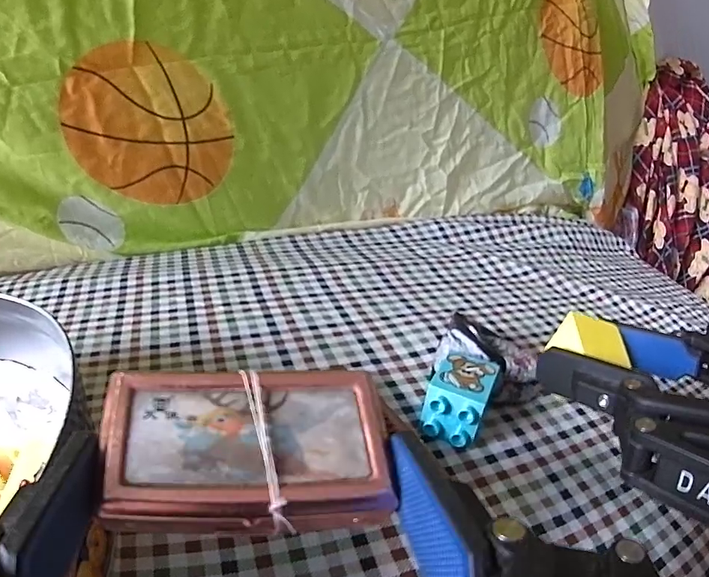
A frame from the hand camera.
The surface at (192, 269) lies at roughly 38.8 cm from the camera.
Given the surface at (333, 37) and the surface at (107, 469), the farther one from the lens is the surface at (333, 37).
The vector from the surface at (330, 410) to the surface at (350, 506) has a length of 2.6 cm.
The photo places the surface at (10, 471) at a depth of 11.9 cm.
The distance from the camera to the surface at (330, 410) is 11.5 cm.
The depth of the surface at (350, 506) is 9.8 cm.
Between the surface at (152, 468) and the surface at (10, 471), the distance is 8.2 cm.
